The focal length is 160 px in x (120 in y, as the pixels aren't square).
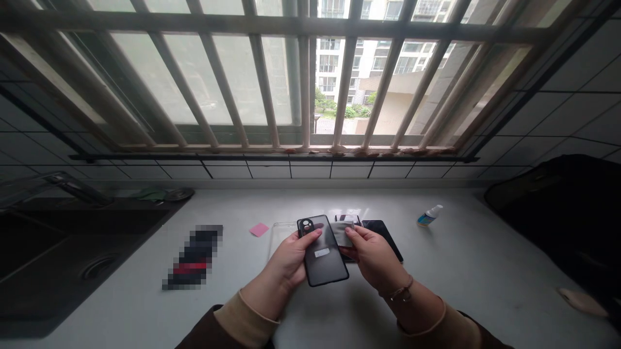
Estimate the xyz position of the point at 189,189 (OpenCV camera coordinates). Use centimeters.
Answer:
(-49.5, 7.7, 61.2)

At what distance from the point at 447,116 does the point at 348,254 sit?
589 mm

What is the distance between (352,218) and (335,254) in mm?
199

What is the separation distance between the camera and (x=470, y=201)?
573 mm

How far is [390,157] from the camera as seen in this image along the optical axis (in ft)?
1.802

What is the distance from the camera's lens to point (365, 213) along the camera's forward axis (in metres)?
0.513

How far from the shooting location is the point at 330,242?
0.336 metres

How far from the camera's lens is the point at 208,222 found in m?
0.459

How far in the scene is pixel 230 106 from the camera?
16.52 inches

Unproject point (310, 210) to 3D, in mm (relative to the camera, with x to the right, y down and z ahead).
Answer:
(-15, 157, 525)

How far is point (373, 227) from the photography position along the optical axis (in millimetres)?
462

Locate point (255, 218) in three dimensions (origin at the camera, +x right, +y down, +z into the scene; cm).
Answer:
(-18.6, 17.8, 48.1)

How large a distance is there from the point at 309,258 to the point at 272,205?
0.916 ft

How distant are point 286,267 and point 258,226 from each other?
219mm

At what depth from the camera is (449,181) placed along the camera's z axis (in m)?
0.628

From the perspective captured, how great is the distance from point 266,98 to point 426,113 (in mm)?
654

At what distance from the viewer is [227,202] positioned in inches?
21.79
